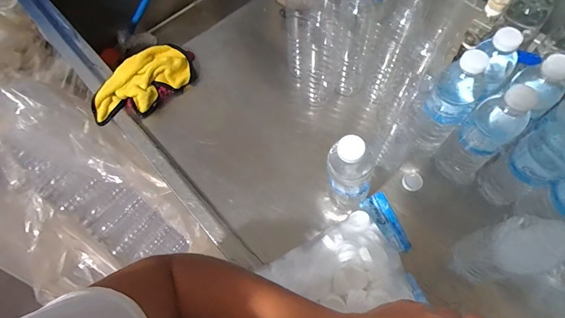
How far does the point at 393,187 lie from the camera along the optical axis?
600mm

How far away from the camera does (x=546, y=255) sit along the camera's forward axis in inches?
13.17

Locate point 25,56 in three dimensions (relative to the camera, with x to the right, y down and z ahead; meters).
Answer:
(-0.775, -0.308, 0.983)

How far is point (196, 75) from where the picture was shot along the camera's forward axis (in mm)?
682

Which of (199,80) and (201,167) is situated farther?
(199,80)

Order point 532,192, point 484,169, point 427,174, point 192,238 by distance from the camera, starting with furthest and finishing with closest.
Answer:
point 192,238 > point 427,174 > point 484,169 > point 532,192

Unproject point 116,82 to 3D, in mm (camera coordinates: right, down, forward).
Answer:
(-319, -146, 626)

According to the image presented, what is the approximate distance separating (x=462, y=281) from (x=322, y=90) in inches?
15.56

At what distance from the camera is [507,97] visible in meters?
0.392

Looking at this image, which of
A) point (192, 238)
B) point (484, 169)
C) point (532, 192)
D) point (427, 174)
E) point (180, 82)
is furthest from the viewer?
point (192, 238)

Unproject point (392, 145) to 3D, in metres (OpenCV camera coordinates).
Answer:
(0.181, -0.022, 0.534)

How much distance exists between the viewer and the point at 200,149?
1.987 ft

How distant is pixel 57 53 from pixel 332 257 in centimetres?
111.0

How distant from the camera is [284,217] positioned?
1.830 feet

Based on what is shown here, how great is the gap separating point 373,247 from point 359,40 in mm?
345

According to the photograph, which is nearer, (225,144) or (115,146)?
(225,144)

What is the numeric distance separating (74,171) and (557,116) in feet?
2.991

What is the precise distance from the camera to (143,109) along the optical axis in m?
0.630

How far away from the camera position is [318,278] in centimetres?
42.8

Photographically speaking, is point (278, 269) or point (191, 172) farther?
point (191, 172)

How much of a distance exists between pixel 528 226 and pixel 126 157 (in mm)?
749

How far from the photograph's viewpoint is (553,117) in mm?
429

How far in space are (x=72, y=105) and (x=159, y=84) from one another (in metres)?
0.258
